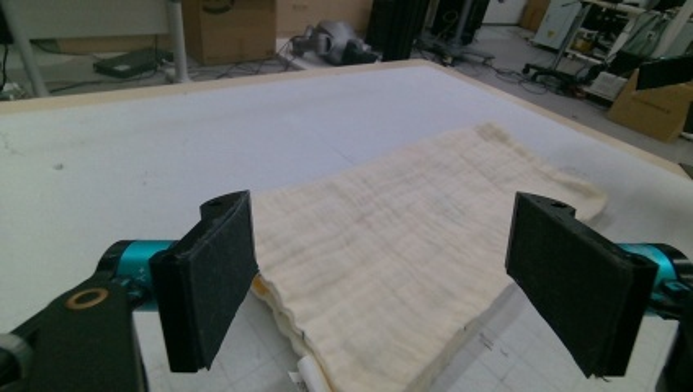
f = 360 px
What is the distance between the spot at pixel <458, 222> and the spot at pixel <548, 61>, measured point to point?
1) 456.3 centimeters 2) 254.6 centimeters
1
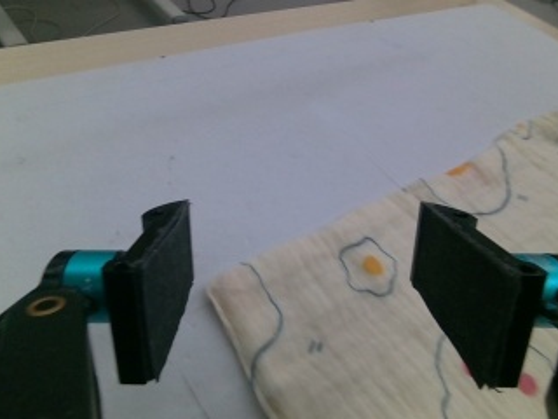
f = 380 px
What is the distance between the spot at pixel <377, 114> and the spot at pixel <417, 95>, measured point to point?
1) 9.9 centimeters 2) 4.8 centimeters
2
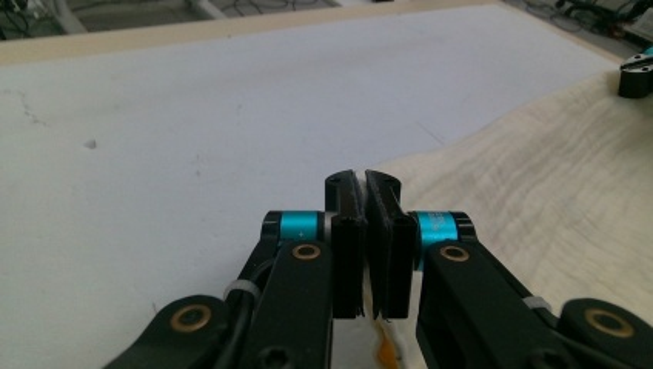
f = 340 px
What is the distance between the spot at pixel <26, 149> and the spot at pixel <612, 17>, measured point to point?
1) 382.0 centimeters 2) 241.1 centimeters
1
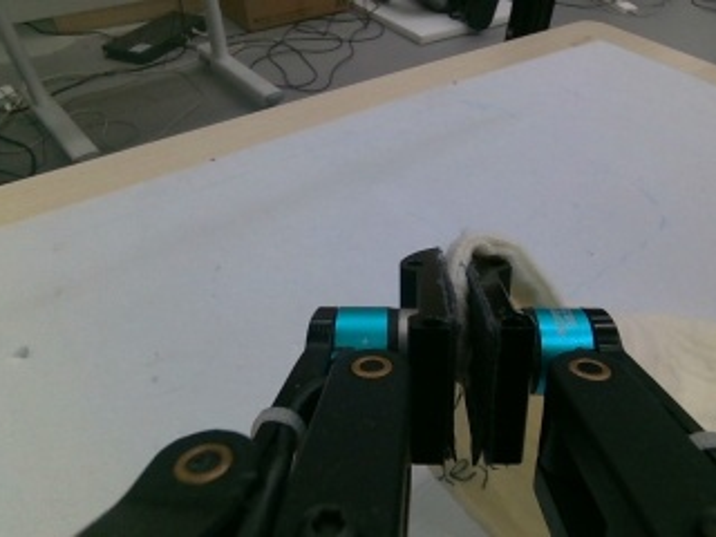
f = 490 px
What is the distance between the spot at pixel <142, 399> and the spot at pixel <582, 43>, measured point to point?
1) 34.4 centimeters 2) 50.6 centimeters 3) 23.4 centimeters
2
